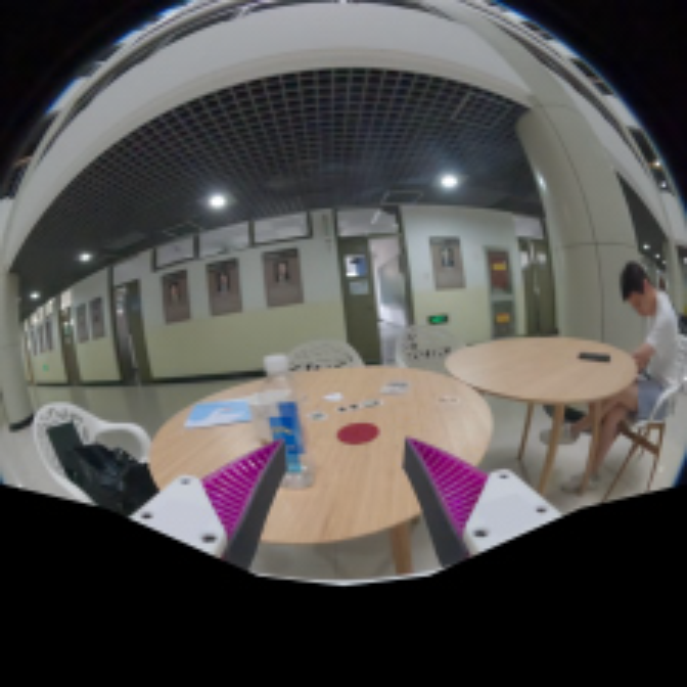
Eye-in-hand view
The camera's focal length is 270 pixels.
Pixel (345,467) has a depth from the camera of 425 millimetres.
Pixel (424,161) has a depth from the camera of 2363 millimetres.
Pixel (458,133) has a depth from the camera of 1688 millimetres.
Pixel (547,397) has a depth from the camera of 531 millimetres.
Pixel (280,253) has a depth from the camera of 3988 millimetres.
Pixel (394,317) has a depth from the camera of 4323 millimetres.
